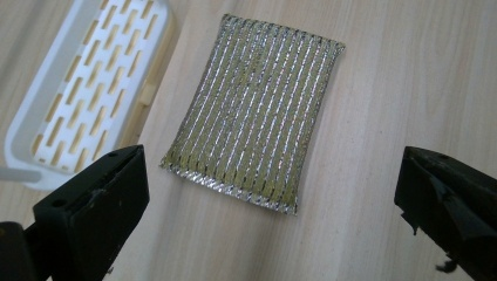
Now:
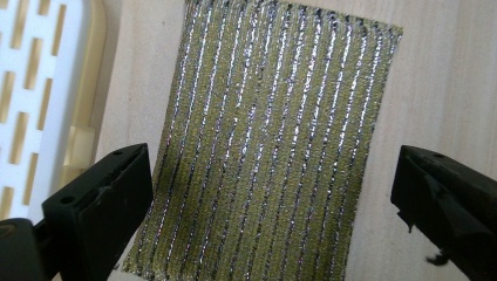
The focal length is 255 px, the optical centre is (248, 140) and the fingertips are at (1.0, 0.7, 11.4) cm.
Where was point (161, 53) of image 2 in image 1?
[202, 47]
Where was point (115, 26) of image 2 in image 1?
[179, 30]
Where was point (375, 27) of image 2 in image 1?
[329, 43]
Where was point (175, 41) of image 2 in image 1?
[212, 41]
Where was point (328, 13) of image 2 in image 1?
[302, 33]
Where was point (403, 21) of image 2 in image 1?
[346, 41]
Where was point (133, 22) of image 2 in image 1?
[189, 29]
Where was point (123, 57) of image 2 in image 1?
[181, 47]
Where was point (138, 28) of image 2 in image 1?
[192, 33]
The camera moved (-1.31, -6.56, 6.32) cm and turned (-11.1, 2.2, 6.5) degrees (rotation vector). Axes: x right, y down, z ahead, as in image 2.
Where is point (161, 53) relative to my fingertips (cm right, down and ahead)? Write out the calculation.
In image 1: (202, 47)
Lens distortion: small
Without the rotation = (202, 47) rotated by (11.1, -2.2, -6.5) degrees = (173, -8)
Parallax in y = -8 - 53 = -61 px
Pixels from centre = -8 - 140 = -148 px
Depth = (focal length * move down - pixels from centre * move ahead) / parallax = (255 * (-6.56) - (-148) * 6.32) / (-61) = (-1672.8 - (-935.36)) / (-61) = -737.44 / (-61) = 12.1 cm
Right of the camera = (x - centre x) * depth / focal length = (161 - 248) * 12.1 / 255 = -4.1 cm
Down from the camera = (y - centre y) * depth / focal length = (53 - 140) * 12.1 / 255 = -4.1 cm
From the fingertips = (right, down, depth) - fingertips = (-4.1, -4.1, 12.1) - (1.0, 0.7, 11.4) = (-5.1, -4.8, 0.7) cm
Is that point where the fingertips would close? no
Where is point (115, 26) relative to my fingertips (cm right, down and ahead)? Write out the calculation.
In image 1: (179, 30)
Lens distortion: small
Without the rotation = (179, 30) rotated by (11.1, -2.2, -6.5) degrees = (143, -26)
Parallax in y = -26 - 26 = -52 px
Pixels from centre = -26 - 140 = -166 px
Depth = (focal length * move down - pixels from centre * move ahead) / parallax = (255 * (-6.56) - (-166) * 6.32) / (-52) = (-1672.8 - (-1049.12)) / (-52) = -623.68 / (-52) = 12.0 cm
Right of the camera = (x - centre x) * depth / focal length = (115 - 248) * 12.0 / 255 = -6.3 cm
Down from the camera = (y - centre y) * depth / focal length = (26 - 140) * 12.0 / 255 = -5.4 cm
From the fingertips = (right, down, depth) - fingertips = (-6.3, -5.4, 12.0) - (1.0, 0.7, 11.4) = (-7.3, -6.1, 0.6) cm
Is that point where the fingertips would close? no
